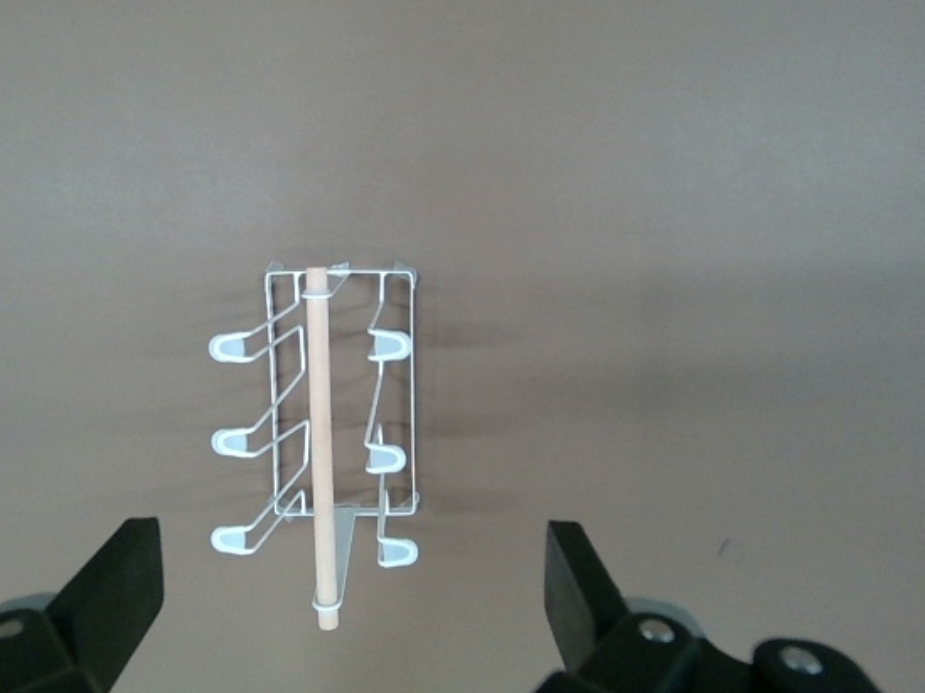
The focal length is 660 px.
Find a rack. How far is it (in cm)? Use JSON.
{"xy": [294, 427], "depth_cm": 60.9}
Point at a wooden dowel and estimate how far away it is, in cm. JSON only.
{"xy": [315, 275], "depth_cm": 41.3}
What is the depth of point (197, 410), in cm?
60.9
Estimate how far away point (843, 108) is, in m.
0.565
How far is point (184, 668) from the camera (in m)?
0.644
